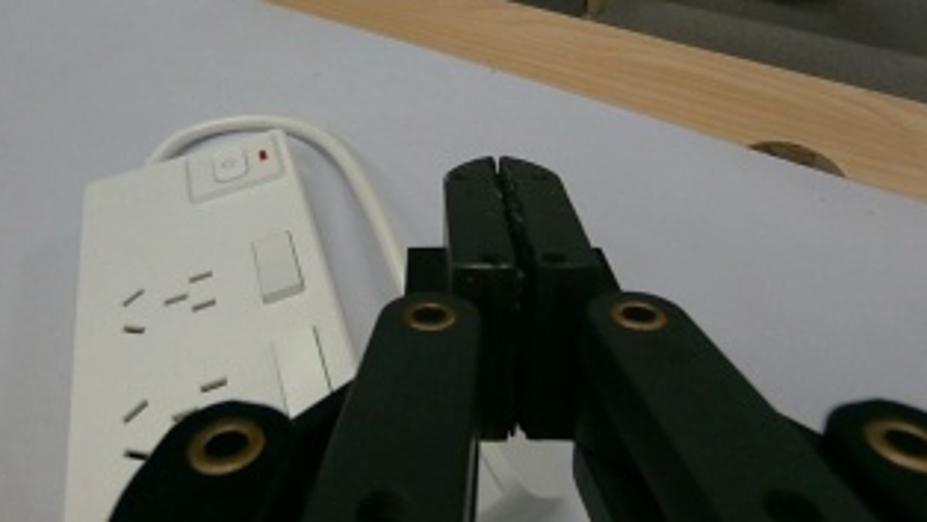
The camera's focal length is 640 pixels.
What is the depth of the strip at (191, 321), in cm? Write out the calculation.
True size ≈ 8.3 cm
Edges: (74, 359), (325, 280)
Size in the image = sqrt((325 - 74)^2 + (359 - 280)^2) = 263 px
Distance = focal length * true size / size in the image = 640 * 8.3 / 263 = 20.2 cm
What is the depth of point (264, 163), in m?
0.259
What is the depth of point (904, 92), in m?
1.181
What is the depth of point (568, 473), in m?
0.189
